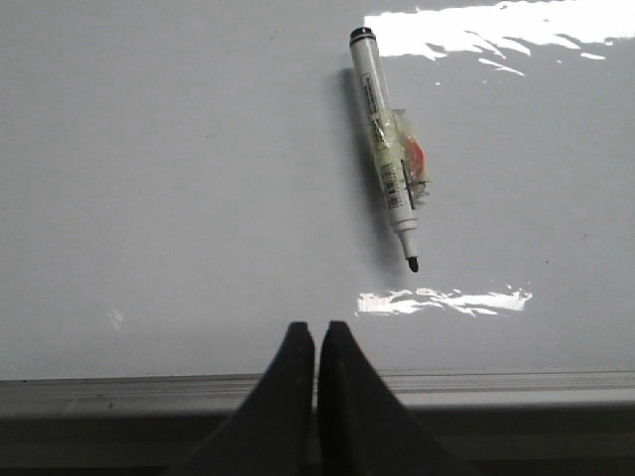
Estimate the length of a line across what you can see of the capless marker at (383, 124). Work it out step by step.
True span ≈ 13.6 cm
Edges: (362, 28), (416, 271)
Span in the image = √((416 − 362)² + (271 − 28)²) = 249 px
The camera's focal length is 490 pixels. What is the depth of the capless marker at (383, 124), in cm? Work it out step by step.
Depth = focal length × true span ÷ span in the image = 490 × 13.6 ÷ 249 = 26.8 cm
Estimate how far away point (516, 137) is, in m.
0.292
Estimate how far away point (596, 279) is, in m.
0.269
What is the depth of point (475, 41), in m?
0.306
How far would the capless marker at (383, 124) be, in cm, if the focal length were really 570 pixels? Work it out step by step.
Depth = focal length × true span ÷ span in the image = 570 × 13.6 ÷ 249 = 31.1 cm
